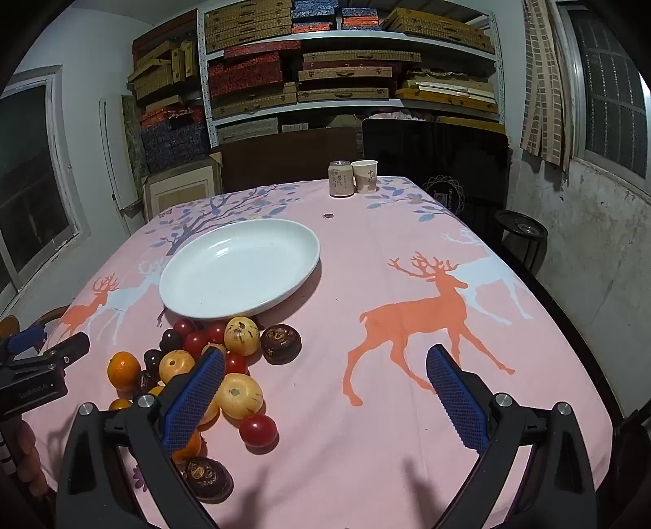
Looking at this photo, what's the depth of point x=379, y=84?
1.131 m

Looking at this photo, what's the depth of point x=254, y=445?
0.159 m

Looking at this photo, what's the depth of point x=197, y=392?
0.075 m

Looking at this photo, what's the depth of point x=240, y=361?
0.221 m

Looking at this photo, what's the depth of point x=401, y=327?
0.268 m

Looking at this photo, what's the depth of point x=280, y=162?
1.360 m

